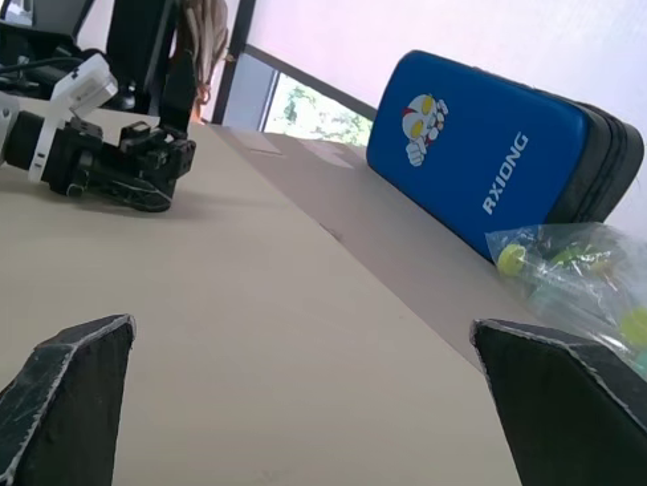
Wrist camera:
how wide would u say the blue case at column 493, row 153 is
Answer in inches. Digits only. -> 7.7
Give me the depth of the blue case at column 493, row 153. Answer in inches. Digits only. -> 24.6
